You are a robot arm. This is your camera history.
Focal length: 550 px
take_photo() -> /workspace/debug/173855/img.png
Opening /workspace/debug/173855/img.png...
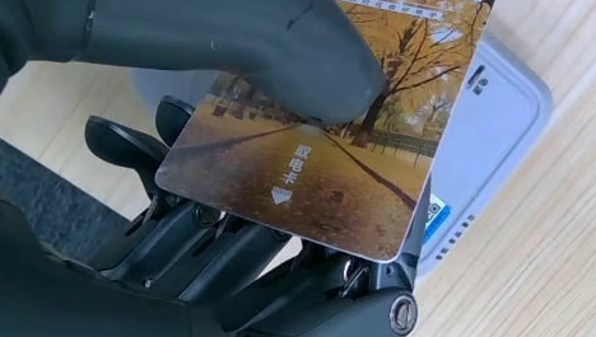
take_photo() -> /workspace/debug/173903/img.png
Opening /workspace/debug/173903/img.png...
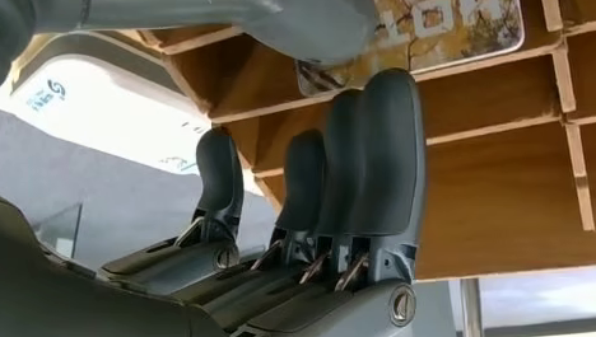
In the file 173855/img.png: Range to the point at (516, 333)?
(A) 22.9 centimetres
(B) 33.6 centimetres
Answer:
A
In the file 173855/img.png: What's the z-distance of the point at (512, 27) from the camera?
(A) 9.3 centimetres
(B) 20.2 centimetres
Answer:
B
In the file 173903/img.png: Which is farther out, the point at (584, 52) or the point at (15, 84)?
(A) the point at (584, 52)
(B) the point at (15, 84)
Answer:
B
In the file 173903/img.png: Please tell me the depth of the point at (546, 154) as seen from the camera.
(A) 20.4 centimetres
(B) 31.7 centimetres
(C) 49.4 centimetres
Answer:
A
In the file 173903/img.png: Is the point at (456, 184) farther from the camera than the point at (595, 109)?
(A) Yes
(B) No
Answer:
A
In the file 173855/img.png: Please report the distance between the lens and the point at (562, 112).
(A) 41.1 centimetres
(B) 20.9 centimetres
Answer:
B
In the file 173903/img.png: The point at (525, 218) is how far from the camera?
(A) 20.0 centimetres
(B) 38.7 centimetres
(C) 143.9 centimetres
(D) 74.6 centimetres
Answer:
A
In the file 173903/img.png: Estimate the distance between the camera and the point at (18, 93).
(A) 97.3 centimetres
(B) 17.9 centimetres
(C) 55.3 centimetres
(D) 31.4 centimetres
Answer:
D
